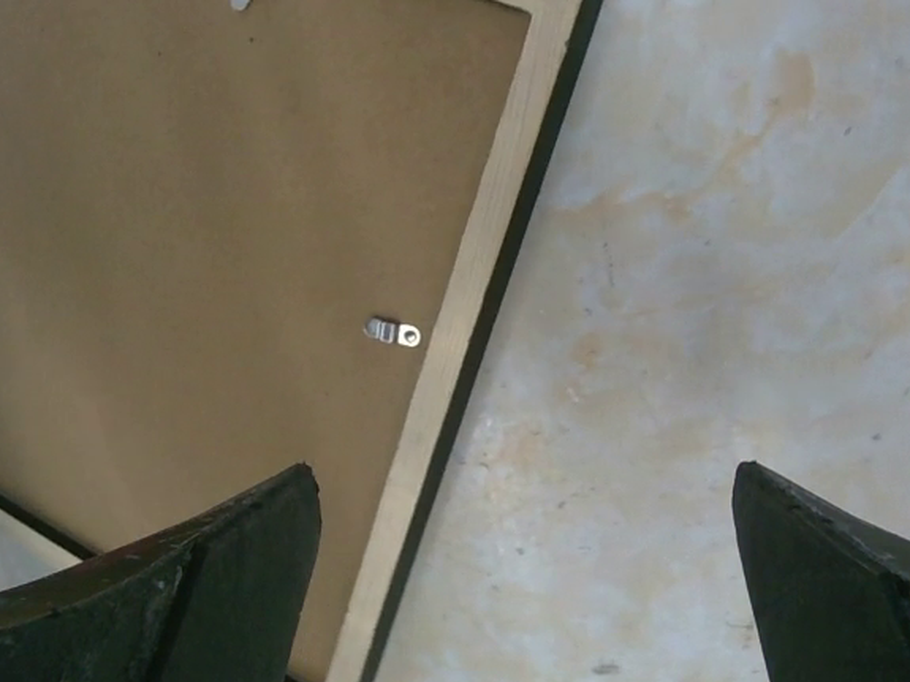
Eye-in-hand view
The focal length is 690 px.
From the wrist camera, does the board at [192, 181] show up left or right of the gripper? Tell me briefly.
I'd say left.
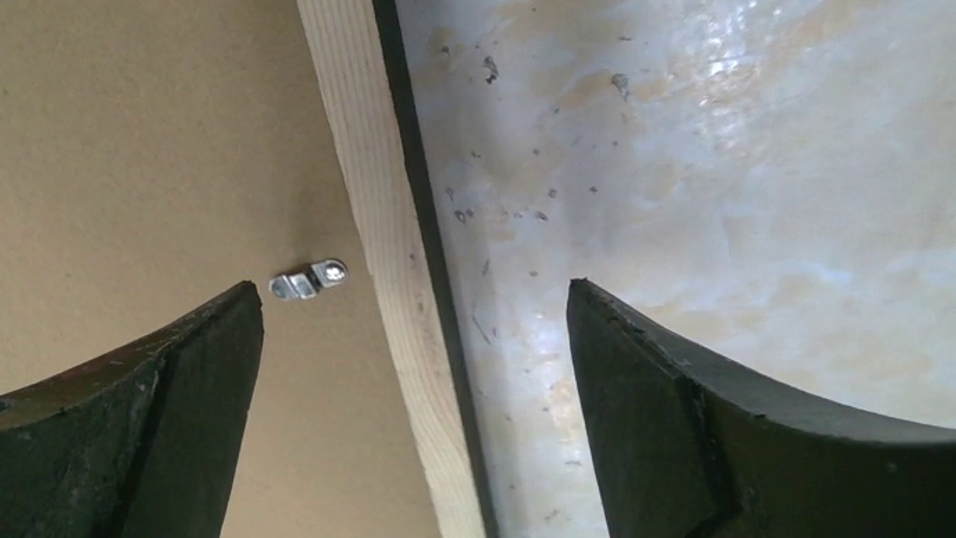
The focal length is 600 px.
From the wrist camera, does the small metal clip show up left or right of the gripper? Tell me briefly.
I'd say left.
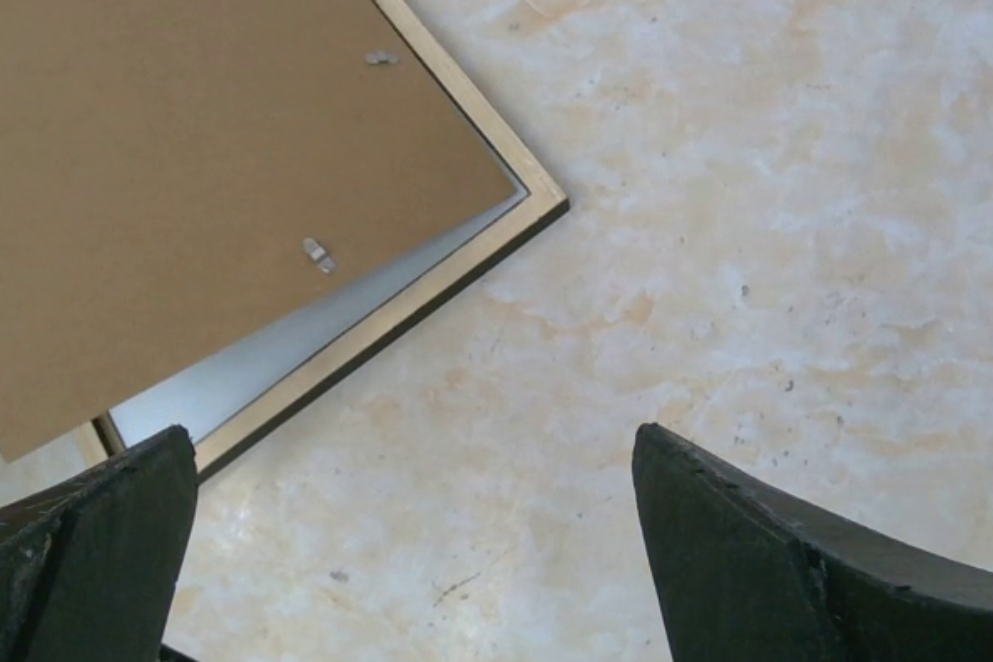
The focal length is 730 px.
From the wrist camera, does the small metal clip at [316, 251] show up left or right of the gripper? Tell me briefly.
I'd say left.
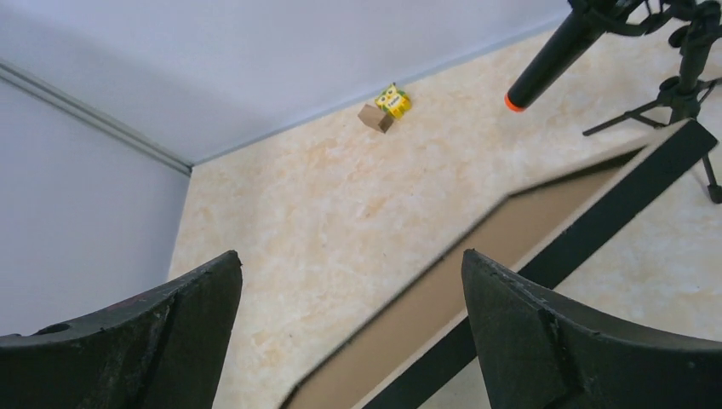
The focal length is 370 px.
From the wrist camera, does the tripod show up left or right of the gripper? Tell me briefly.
I'd say right.
